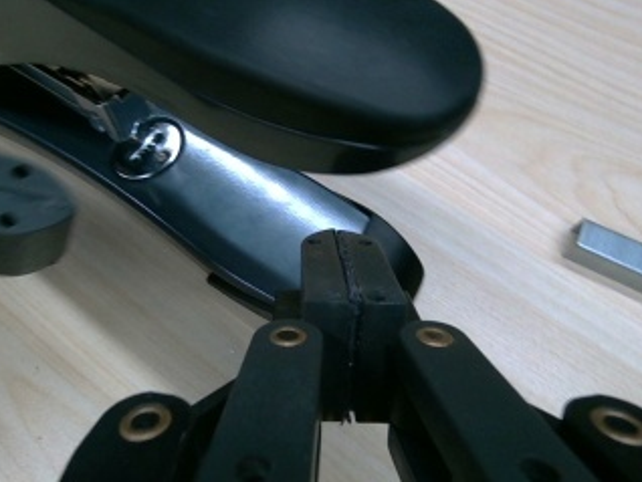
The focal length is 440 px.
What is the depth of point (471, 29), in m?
0.211
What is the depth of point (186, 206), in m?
0.150
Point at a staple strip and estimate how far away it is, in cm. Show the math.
Position in the image: (624, 259)
Endpoints: (616, 280), (633, 241)
Size in the image = √((633 − 616)² + (280 − 241)²) = 43 px
Actual size ≈ 1.4 cm
Distance = focal length × actual size ÷ size in the image = 440 × 1.4 ÷ 43 = 14.3 cm
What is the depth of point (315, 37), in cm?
6.6
